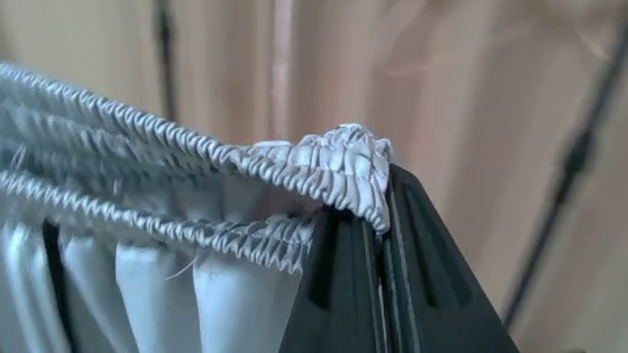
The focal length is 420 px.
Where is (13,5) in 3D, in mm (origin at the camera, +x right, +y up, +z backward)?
(-735, 417, -1096)

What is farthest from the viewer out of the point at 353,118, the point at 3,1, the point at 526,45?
the point at 3,1

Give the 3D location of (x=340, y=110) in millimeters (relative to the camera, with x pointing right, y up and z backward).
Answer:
(50, 123, -801)

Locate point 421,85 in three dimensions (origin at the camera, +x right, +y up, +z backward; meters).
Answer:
(0.179, 0.150, -0.700)

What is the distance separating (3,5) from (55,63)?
18.5 cm

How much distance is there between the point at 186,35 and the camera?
2.957 feet

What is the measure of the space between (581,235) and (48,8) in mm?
1243

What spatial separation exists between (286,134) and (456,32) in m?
0.391

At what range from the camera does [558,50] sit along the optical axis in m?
0.589

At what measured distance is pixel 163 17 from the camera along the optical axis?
2.983 ft

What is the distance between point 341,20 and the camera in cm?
72.1

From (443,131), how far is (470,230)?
0.670 feet

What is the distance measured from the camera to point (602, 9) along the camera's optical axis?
1.780 feet

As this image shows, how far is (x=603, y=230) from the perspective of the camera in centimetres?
65.2

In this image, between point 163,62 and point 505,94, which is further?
point 163,62

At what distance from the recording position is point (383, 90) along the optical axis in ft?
2.420

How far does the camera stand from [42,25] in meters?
1.084

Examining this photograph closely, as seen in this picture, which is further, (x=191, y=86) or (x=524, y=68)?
(x=191, y=86)

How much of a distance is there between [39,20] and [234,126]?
58.0 cm

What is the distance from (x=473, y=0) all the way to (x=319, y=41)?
0.863 ft

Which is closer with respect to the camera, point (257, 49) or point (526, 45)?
point (526, 45)

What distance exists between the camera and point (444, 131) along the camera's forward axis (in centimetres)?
72.3

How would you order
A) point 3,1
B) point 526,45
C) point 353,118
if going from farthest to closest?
point 3,1
point 353,118
point 526,45
